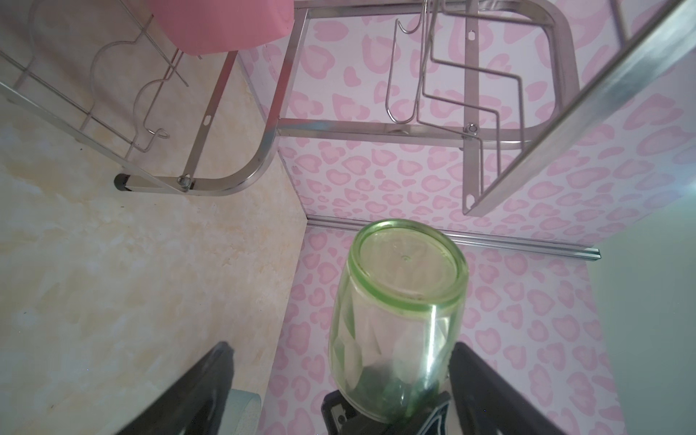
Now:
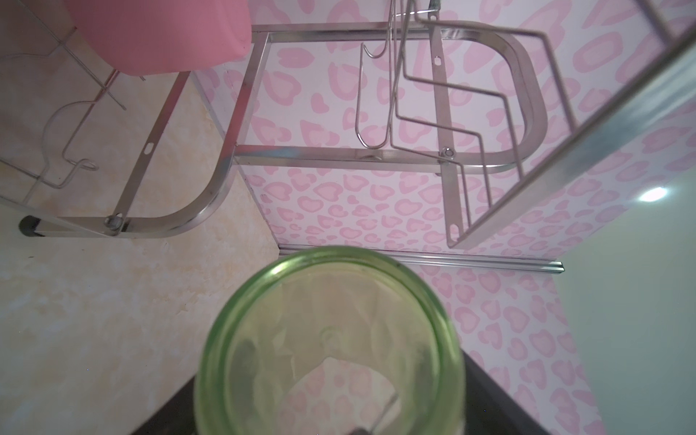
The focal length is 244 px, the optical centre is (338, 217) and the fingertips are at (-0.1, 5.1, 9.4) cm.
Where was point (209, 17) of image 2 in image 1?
[260, 3]
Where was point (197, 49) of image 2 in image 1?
[247, 30]
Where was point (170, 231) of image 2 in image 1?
[224, 191]
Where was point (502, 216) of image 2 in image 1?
[504, 186]
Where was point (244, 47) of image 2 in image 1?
[288, 27]
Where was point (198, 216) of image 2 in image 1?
[247, 180]
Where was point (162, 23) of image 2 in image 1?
[222, 10]
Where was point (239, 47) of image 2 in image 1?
[284, 28]
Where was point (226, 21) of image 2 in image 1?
[274, 5]
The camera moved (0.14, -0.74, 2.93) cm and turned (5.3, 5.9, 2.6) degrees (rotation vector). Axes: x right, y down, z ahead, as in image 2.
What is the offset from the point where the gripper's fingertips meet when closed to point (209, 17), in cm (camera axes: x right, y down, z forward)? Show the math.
Same point in image 1: (260, 3)
Lens distortion: small
Without the rotation = (260, 3) rotated by (-5.3, -5.9, -2.6) degrees = (229, 37)
Parallax in x = 229 - 209 = 20 px
Pixels from centre = 229 - 338 = -109 px
Depth = (focal length · move right - pixels from centre · move ahead) / parallax = (244 · 0.14 - (-109) · 2.93) / 20 = (34.16 - (-319.37)) / 20 = 353.53 / 20 = 17.7 cm
Right of the camera ≈ -9.4 cm
Down from the camera ≈ -13.7 cm
From the fingertips = (right, down, depth) - fingertips = (-9.4, -13.7, 17.7) - (-0.1, 5.1, 9.4) = (-9.3, -18.8, 8.3) cm
Between the fingers? no
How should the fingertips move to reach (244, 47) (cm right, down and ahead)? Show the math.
Same point in image 1: (288, 27)
Lens distortion: small
Without the rotation = (288, 27) rotated by (-5.3, -5.9, -2.6) degrees = (257, 59)
Parallax in x = 257 - 244 = 13 px
Pixels from centre = 257 - 338 = -81 px
Depth = (focal length · move right - pixels from centre · move ahead) / parallax = (244 · 0.14 - (-81) · 2.93) / 13 = (34.16 - (-237.33)) / 13 = 271.49 / 13 = 20.9 cm
Right of the camera ≈ -8.0 cm
Down from the camera ≈ -13.7 cm
From the fingertips = (right, down, depth) - fingertips = (-8.0, -13.7, 20.9) - (-0.1, 5.1, 9.4) = (-7.9, -18.8, 11.5) cm
Between the fingers? no
